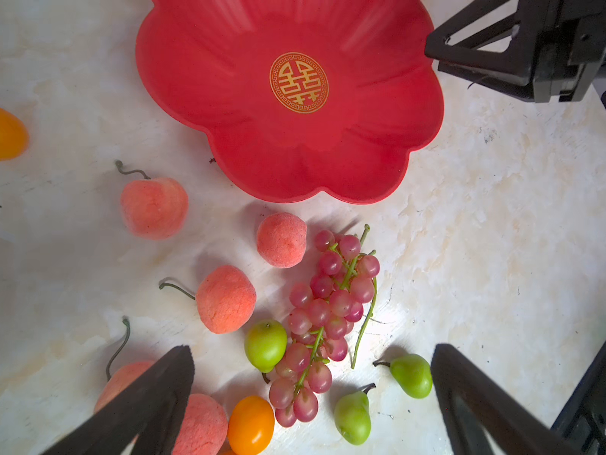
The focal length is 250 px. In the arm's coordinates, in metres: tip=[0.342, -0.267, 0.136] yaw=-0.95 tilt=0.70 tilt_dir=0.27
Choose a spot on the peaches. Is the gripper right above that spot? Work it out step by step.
Peaches: pixel (225, 300)
Going straight down, the gripper lands at: (265, 310)
Offset right in the picture ≈ -0.032 m
Offset up in the picture ≈ 0.013 m
Picture right, in the arm's axes = (cos(yaw), sin(yaw)) = (cos(-0.95), sin(-0.95)) = (0.582, -0.813)
Picture up, in the arm's axes = (-sin(yaw), cos(yaw)) = (0.813, 0.582)
Move = offset right * picture right + offset up * picture up = -0.032 * (0.582, -0.813) + 0.013 * (0.813, 0.582) = (-0.008, 0.034) m
Target = tip + move = (0.342, -0.267) + (-0.008, 0.034) = (0.334, -0.233) m
Length of the move = sqrt((-0.008)^2 + 0.034^2) = 0.035 m
Lined up (within 0.02 m)? 0.035 >= 0.02, so no
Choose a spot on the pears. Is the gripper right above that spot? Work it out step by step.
Pears: pixel (412, 374)
Going straight down, the gripper lands at: (265, 310)
Offset right in the picture ≈ 0.123 m
Offset up in the picture ≈ -0.053 m
Picture right, in the arm's axes = (cos(yaw), sin(yaw)) = (cos(-0.95), sin(-0.95)) = (0.582, -0.813)
Picture up, in the arm's axes = (-sin(yaw), cos(yaw)) = (0.813, 0.582)
Move = offset right * picture right + offset up * picture up = 0.123 * (0.582, -0.813) + (-0.053) * (0.813, 0.582) = (0.028, -0.131) m
Target = tip + move = (0.342, -0.267) + (0.028, -0.131) = (0.370, -0.398) m
Length of the move = sqrt(0.028^2 + (-0.131)^2) = 0.134 m
Lined up (within 0.02 m)? 0.134 >= 0.02, so no
